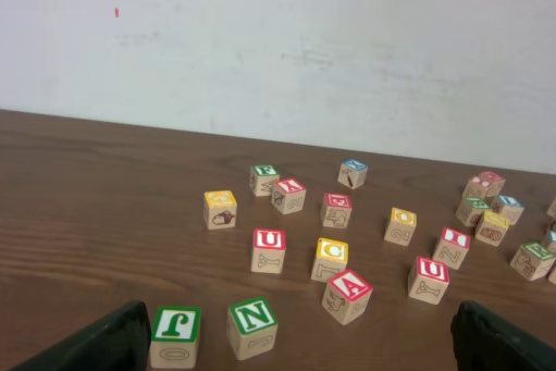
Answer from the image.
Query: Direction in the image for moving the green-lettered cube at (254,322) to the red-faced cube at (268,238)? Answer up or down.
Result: up
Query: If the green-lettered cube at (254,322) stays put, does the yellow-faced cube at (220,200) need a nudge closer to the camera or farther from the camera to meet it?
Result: closer
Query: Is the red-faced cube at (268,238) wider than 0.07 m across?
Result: no
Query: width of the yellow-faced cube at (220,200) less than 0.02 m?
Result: no
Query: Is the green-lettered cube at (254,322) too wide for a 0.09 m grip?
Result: no
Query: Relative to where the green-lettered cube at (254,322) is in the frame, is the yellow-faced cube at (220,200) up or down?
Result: up
